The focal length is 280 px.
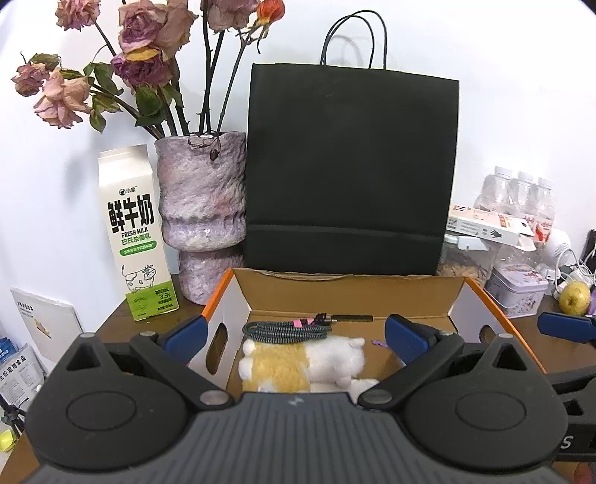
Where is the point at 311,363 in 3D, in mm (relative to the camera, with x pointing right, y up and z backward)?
(13, -103, -233)

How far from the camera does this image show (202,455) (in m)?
0.039

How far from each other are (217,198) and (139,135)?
0.241m

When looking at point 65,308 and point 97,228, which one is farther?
point 65,308

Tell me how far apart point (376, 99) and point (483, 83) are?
259mm

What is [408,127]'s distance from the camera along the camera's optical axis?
0.276m

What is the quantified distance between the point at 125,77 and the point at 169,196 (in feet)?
0.517

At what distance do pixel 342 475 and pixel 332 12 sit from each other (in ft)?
1.604

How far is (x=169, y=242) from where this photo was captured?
1.103ft

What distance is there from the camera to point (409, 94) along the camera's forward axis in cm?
26.1

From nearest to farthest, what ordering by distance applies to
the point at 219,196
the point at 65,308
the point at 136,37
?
the point at 136,37 < the point at 219,196 < the point at 65,308

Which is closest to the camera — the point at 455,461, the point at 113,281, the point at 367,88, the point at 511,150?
the point at 455,461

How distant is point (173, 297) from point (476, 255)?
1.445ft

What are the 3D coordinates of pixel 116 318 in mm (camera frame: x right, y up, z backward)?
(-265, -104, -336)

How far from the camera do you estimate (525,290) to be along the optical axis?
31.9 centimetres

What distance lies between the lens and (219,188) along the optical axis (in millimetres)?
319

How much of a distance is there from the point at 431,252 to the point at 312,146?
19.9cm

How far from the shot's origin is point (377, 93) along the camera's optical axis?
0.269 metres

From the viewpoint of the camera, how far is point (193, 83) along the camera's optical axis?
366 millimetres

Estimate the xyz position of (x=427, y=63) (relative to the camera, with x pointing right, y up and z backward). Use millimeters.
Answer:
(206, 290, -330)

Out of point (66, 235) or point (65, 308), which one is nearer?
point (66, 235)

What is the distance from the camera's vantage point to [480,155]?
38.0cm

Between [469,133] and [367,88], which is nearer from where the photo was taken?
[367,88]
